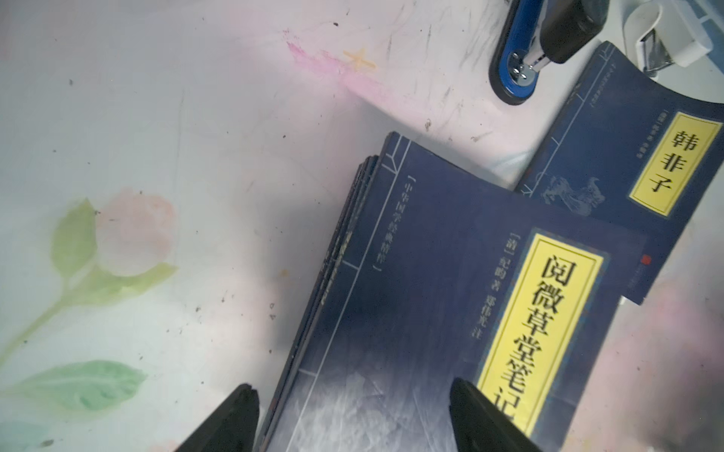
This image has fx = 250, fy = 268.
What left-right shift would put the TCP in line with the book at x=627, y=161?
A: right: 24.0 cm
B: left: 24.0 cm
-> A
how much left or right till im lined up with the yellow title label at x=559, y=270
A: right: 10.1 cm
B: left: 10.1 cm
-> A
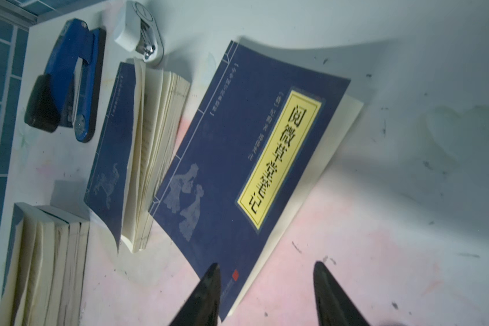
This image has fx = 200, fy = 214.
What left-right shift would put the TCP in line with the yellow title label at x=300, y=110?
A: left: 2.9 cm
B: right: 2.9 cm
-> B
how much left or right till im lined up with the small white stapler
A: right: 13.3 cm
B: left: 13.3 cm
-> B
